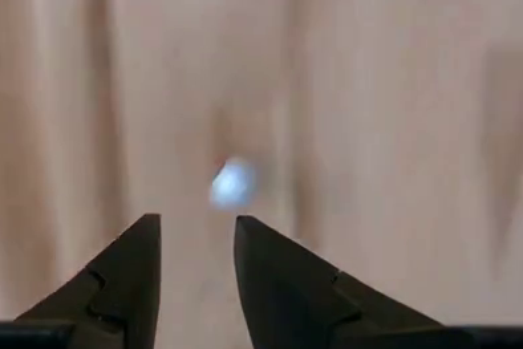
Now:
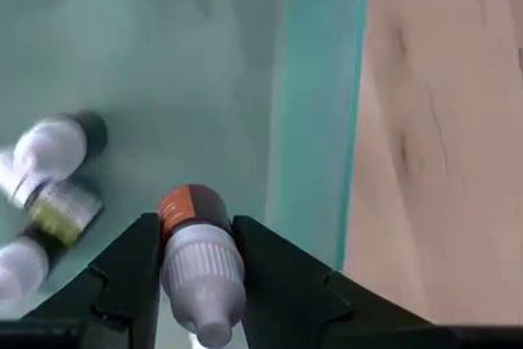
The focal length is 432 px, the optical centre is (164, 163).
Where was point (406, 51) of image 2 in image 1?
out of view
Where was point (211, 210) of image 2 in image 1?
out of view
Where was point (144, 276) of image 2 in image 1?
on the gripper
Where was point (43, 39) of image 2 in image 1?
out of view
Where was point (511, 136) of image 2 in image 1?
out of view
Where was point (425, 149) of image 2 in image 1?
out of view
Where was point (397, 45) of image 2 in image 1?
out of view
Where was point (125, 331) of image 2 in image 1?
on the gripper
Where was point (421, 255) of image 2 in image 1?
out of view
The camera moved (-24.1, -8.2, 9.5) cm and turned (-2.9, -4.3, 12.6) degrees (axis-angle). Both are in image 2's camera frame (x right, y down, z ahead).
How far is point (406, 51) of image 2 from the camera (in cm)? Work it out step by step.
Match in image 1: out of view, so can't triangulate
Depth by eye ~ 13.8 cm
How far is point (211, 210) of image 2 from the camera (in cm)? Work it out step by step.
Match in image 1: out of view, so can't triangulate
Depth by eye ~ 9.8 cm
